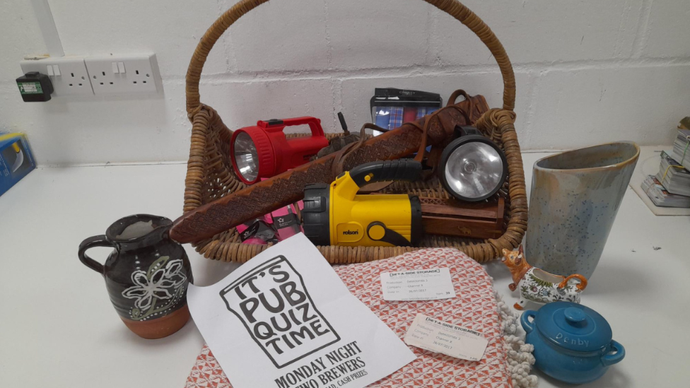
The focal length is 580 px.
**Question:** Determine the distance from the dark ceramic jug at <144, 273> to the blue lidded pot at <571, 342>. Report lengths in cm.
**Answer:** Approx. 57.8 cm.

**Question:** The red flashlight at <273, 148> is less than 64 cm from camera, true?
**Answer:** Nope.

**Question:** What's the distance from my viewpoint to the blue lidded pot at <571, 342> (cm)?
**Answer:** Approx. 74.4 cm.

**Question:** Say whether the spot at pixel <167, 89> sits closer to the lens than the wooden sword sheath at <320, 174> does.
**Answer:** Nope.

**Question:** Camera distance of the yellow flashlight at <364, 210> (cm)?
**Answer:** Approx. 96.0 cm.

